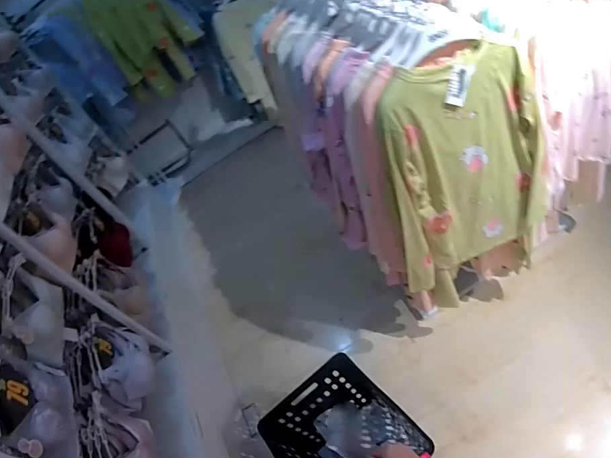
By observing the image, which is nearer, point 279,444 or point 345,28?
point 345,28

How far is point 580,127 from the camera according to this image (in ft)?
3.303

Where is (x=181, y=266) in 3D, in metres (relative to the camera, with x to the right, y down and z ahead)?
(-0.650, 0.182, 2.084)

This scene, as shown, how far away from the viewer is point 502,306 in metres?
1.508

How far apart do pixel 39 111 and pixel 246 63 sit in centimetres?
119.5

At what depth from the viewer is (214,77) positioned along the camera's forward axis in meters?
2.396

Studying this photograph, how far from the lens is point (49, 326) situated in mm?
922

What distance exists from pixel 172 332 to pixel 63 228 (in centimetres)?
61.4

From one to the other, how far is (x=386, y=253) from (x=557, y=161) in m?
0.610

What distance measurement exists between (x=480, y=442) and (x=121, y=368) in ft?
4.169

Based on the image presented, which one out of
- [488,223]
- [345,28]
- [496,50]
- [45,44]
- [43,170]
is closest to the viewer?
[496,50]

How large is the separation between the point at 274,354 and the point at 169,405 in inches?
27.18

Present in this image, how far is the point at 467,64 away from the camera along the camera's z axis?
779mm

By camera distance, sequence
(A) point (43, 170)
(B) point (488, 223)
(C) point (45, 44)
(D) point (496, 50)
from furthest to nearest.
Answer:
(C) point (45, 44)
(A) point (43, 170)
(B) point (488, 223)
(D) point (496, 50)

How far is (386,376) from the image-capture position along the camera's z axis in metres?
1.567

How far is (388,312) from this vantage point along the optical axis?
66.78 inches

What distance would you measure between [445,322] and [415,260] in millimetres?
668

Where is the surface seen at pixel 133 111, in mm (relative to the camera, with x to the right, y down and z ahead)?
(-1054, -764, 2326)

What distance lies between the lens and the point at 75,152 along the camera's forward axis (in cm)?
159.4

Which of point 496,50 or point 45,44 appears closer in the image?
point 496,50

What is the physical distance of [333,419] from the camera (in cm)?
125.7

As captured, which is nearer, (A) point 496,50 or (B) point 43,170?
(A) point 496,50

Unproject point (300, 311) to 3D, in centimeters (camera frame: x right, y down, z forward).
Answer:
(-2.2, 37.4, 185.9)
